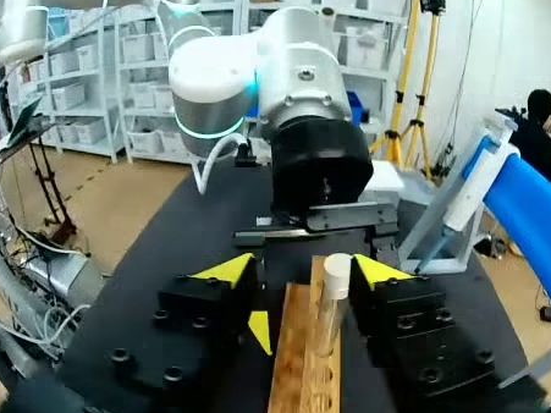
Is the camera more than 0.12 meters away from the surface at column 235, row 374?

yes

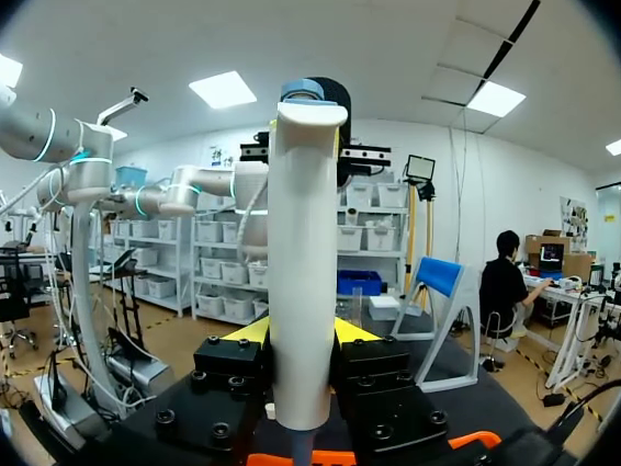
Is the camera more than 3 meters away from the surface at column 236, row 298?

no

